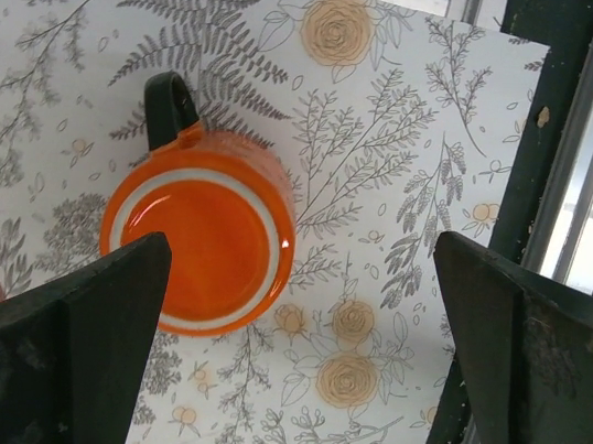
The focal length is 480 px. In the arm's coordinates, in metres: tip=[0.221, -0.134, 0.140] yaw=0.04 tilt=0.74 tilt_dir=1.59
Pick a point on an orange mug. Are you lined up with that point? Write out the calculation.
Orange mug: at (207, 193)
Going straight down, the gripper lands at: (300, 186)
Gap right in the image ~ -0.038 m
Gap up in the image ~ 0.010 m
Image right, in the arm's axes = (cos(yaw), sin(yaw)) = (cos(0.04), sin(0.04)) = (0.999, 0.040)
Image up, in the arm's axes = (-sin(yaw), cos(yaw)) = (-0.040, 0.999)
Move = gap right * image right + gap up * image up = -0.038 * (0.999, 0.040) + 0.010 * (-0.040, 0.999) = (-0.038, 0.008) m
Target = tip + move = (0.221, -0.134) + (-0.038, 0.008) = (0.183, -0.126) m
Distance to move = sqrt((-0.038)**2 + 0.008**2) = 0.039 m
Lined up (within 0.02 m)? 0.039 >= 0.02, so no
